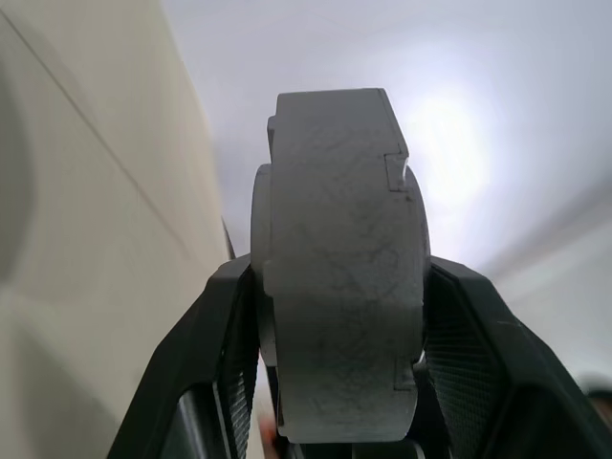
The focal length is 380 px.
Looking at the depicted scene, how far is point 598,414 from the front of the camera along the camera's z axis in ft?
0.190

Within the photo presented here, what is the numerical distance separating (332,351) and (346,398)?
0.049 feet

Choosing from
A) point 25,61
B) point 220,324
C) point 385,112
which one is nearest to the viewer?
point 220,324

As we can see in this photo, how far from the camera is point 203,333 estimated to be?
2.64 inches

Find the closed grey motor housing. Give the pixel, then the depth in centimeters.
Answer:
[339,257], 7.7 centimeters

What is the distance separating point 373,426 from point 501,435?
0.034 metres

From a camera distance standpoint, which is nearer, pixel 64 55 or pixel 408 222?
pixel 408 222

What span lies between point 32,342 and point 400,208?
0.408 feet

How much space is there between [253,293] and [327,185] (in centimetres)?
3.0

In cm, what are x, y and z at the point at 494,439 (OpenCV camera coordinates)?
(3.2, 3.5, 6.3)

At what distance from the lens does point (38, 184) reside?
0.148 metres

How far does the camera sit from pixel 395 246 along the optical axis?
0.078 meters

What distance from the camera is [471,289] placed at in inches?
2.92

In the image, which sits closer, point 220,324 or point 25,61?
point 220,324

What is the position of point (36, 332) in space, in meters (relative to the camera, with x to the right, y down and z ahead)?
(-0.090, 0.034, 0.126)

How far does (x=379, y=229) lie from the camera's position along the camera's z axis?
7.9 cm

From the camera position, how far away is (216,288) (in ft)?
0.258

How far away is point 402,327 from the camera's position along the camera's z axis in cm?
7.6
